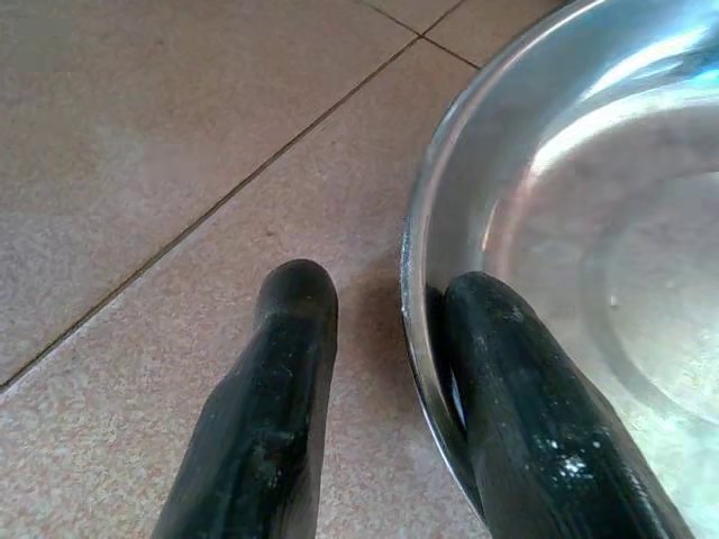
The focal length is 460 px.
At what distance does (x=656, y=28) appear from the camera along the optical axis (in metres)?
0.127

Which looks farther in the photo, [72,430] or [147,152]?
[147,152]

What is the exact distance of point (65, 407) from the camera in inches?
4.22

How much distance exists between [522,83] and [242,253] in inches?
3.60

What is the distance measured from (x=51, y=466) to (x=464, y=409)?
3.64 inches

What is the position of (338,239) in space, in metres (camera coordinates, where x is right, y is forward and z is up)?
(-0.007, 0.141, 0.009)

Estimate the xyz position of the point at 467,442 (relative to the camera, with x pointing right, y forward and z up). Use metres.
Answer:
(0.018, 0.076, -0.030)

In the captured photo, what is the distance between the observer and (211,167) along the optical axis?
148 mm

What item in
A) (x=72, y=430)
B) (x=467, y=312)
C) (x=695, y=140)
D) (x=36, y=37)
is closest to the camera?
(x=467, y=312)

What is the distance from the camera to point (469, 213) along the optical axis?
11.9 centimetres

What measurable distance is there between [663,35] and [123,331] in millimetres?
172

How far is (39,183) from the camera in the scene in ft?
0.433

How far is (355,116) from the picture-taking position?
17.5 cm

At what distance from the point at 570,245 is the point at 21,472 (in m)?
0.144

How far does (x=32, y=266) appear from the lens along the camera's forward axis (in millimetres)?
121

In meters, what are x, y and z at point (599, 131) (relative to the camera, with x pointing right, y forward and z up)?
(0.072, 0.136, 0.041)

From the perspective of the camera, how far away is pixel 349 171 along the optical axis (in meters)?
0.158

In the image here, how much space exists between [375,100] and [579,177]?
87 millimetres

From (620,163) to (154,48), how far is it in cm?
16.8

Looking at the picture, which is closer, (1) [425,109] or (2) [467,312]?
(2) [467,312]

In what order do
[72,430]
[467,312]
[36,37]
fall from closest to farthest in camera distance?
[467,312] < [72,430] < [36,37]

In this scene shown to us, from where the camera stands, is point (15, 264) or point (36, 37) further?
point (36, 37)

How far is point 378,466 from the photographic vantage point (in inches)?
4.27
